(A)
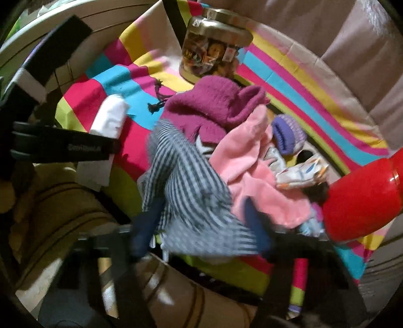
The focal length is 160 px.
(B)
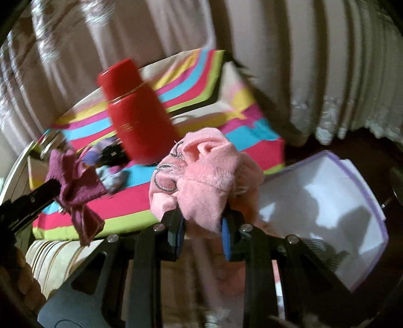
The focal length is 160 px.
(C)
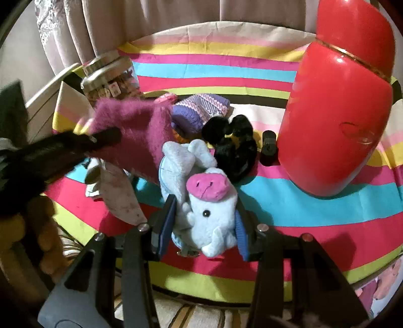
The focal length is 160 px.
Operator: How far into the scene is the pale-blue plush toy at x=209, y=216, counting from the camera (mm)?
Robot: 102
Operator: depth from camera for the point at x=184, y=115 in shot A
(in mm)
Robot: 192
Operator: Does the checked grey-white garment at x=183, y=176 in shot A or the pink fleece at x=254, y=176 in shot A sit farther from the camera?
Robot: pink fleece
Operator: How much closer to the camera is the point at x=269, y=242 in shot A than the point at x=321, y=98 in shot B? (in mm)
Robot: 603
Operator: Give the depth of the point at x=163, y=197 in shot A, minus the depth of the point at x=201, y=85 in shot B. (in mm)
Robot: -414
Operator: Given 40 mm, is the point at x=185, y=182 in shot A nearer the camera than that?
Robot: no
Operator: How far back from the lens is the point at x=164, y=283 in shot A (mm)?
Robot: 98
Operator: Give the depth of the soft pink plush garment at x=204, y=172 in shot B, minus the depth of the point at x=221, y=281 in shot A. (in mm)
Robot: -47
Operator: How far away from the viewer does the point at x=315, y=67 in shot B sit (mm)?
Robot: 498
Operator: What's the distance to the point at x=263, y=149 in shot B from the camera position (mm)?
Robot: 293
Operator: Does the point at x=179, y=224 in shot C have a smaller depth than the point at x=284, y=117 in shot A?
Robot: yes
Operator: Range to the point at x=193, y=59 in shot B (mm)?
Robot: 558
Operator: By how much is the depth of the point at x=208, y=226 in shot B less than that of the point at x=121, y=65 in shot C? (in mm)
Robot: 161
